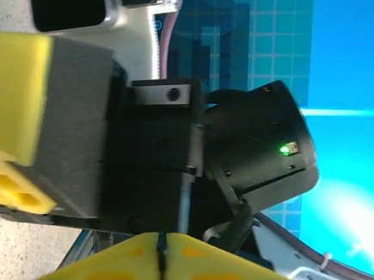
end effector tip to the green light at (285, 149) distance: 0.120 m
